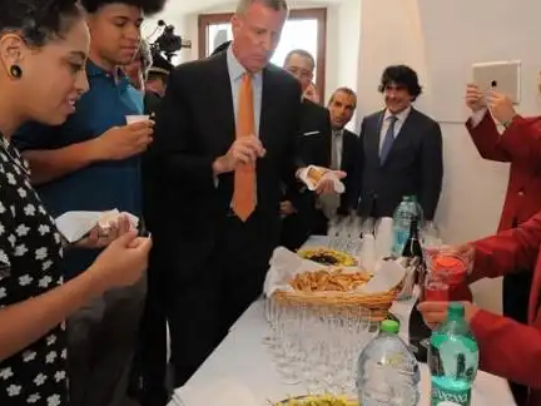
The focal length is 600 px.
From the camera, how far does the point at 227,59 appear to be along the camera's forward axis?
236 cm

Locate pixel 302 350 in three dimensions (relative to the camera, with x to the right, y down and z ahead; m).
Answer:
(0.09, 0.39, 1.60)

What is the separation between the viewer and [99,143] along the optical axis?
1.81m

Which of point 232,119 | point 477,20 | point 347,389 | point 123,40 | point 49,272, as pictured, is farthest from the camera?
point 477,20

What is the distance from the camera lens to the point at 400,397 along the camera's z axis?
1233mm

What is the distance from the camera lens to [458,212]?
199 inches

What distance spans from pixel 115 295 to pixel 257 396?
2.79 feet

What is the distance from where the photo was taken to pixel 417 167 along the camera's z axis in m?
4.59

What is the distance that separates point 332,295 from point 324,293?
0.03 metres

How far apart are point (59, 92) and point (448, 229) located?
4435 millimetres

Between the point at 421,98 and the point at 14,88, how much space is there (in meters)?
4.54

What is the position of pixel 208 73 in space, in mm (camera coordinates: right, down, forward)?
(-240, -503, 2335)

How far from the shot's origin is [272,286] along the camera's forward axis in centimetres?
193

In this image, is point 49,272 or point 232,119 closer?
point 49,272

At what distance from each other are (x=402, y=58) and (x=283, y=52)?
2.85m

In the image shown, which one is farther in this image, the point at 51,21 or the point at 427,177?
the point at 427,177

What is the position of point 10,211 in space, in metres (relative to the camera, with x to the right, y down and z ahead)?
(-0.46, 0.01, 1.08)

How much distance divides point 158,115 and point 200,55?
659cm

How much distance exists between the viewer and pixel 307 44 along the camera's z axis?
321 inches

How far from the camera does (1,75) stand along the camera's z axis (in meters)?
1.17

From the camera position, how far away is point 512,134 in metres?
3.16

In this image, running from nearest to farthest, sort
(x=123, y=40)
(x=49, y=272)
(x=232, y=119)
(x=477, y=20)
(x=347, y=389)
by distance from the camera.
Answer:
1. (x=49, y=272)
2. (x=347, y=389)
3. (x=123, y=40)
4. (x=232, y=119)
5. (x=477, y=20)

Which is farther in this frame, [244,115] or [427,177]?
[427,177]
